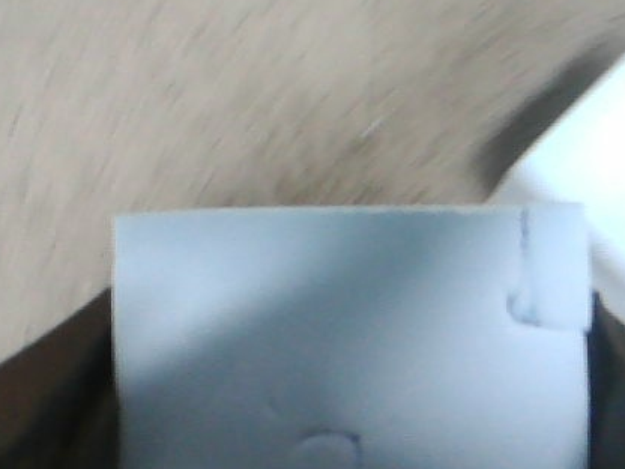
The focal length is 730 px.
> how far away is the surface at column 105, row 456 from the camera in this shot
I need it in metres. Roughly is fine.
approximately 0.09 m
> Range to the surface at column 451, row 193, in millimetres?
approximately 244 mm
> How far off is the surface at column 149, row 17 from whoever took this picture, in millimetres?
approximately 263 mm
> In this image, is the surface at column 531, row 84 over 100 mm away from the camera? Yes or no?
yes
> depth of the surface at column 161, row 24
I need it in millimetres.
approximately 263 mm
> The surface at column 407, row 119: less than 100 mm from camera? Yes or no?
no
